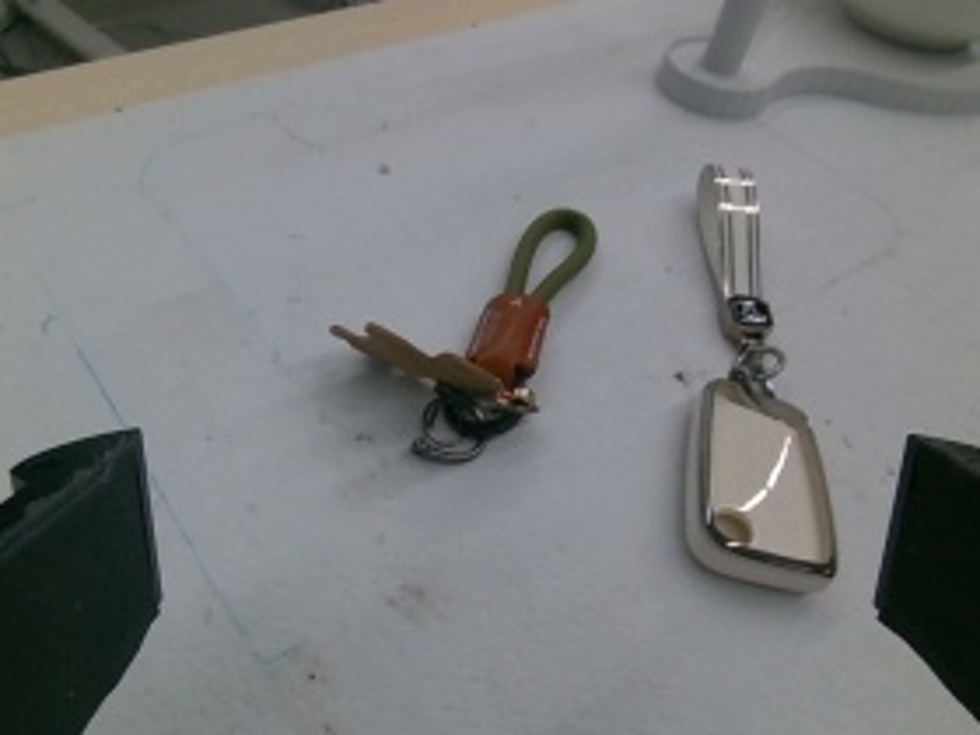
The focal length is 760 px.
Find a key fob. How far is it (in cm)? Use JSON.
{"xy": [764, 537], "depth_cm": 21.1}
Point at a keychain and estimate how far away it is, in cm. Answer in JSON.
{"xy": [484, 400], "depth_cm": 23.7}
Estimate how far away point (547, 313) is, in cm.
26.5
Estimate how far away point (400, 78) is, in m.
0.38
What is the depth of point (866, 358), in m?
0.28
